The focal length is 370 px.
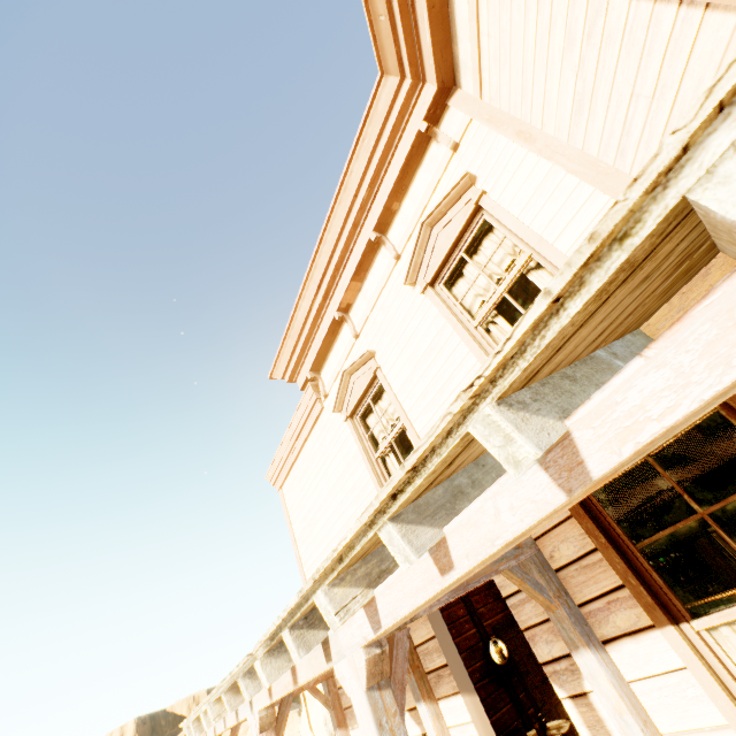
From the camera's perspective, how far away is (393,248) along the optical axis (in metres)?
4.94

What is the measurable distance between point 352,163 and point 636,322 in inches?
164

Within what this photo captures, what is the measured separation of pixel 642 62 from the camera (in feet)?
7.38

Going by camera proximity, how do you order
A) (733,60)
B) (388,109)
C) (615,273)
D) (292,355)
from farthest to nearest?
(292,355)
(388,109)
(615,273)
(733,60)

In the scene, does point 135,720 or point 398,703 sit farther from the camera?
point 135,720

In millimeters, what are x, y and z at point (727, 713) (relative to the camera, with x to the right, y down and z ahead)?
(2161, 2078, 2213)

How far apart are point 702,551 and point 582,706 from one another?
9.70 ft

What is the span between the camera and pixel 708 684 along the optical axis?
89.9 inches

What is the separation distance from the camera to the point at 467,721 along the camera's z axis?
3.86 m

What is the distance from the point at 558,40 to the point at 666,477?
3236 millimetres

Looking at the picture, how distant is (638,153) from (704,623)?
3.17 m

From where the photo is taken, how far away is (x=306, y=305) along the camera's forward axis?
6281 mm

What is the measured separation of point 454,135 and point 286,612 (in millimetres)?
4699

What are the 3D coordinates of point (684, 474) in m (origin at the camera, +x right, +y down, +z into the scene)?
(2.26, 0.76, 2.63)

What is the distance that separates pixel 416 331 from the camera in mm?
4629

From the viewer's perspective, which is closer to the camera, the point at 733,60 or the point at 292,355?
the point at 733,60

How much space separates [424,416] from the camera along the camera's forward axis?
14.7ft

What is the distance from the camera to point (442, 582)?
59.4 inches

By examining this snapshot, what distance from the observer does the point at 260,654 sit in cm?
264

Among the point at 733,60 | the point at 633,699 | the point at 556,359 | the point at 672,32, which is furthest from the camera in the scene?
the point at 633,699

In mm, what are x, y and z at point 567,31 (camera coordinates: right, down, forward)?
(1405, -2369, 2592)

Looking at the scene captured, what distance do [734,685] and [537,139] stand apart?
4173mm

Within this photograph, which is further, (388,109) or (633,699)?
(388,109)
